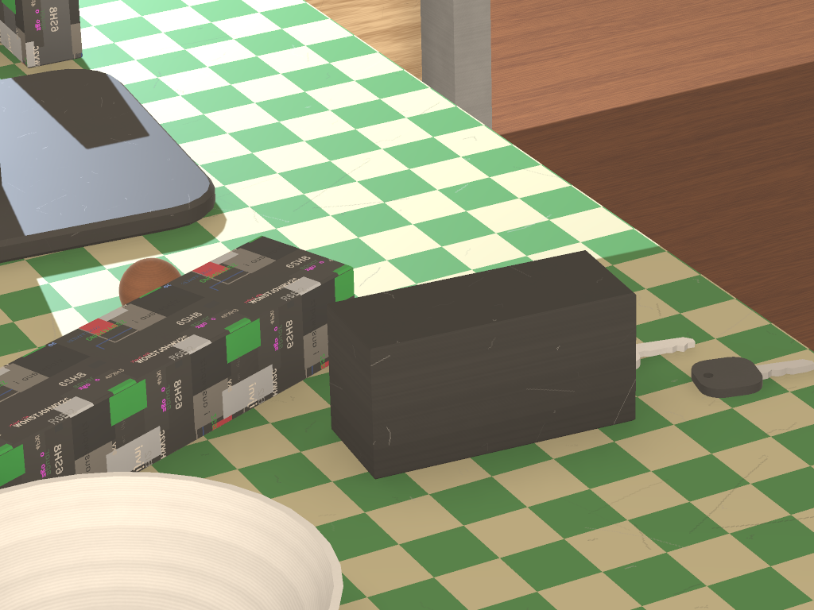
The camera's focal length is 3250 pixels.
(1) What is the longest measurement of the block at 482,363?
(1) 11.2 cm (2) 6.8 cm
Solution: 1
(2) I'm curious how wide the block at 482,363 is.
(1) 0.7 cm (2) 6.5 cm (3) 3.1 cm (4) 1.4 cm
Solution: 2
(3) What depth would a depth sensor at the camera report for the key at 740,375?
(1) 120.4 cm (2) 68.3 cm
Solution: 1
